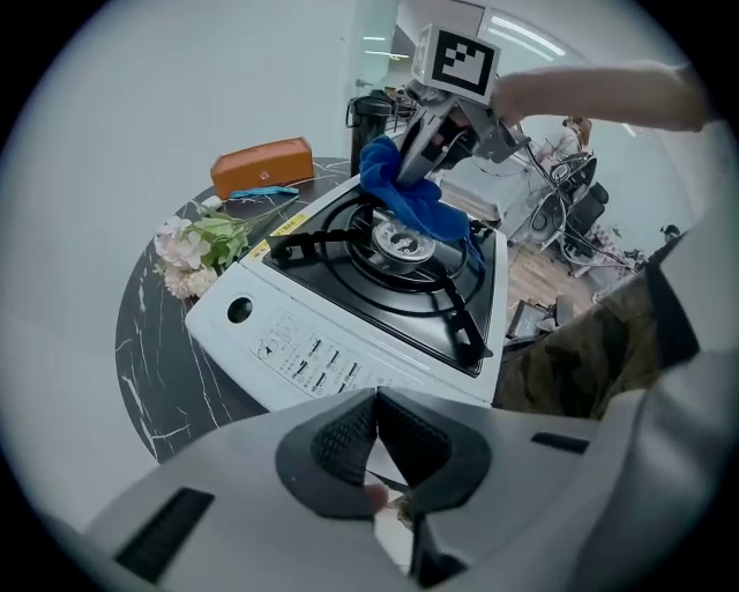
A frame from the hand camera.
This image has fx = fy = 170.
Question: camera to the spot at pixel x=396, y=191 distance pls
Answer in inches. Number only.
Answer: 7.5

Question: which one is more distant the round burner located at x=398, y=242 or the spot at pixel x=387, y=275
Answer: round burner located at x=398, y=242

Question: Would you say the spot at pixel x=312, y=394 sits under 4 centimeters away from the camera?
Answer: No

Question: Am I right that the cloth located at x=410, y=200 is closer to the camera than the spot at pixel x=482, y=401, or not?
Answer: No

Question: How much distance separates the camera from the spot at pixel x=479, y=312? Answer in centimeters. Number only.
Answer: 15.0

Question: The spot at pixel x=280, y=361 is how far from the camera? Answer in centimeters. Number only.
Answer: 10.7

